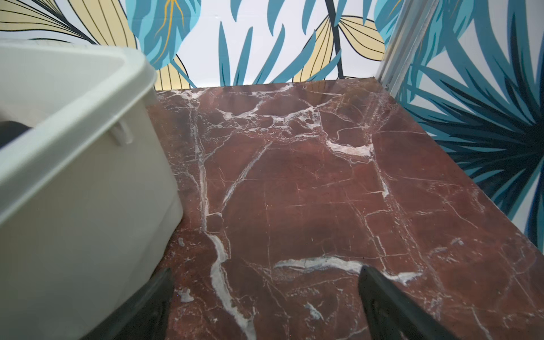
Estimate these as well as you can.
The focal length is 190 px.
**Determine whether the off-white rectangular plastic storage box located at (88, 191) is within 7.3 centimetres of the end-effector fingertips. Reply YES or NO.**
NO

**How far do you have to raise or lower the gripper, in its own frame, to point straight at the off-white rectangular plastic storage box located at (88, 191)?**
up: 3.8 centimetres

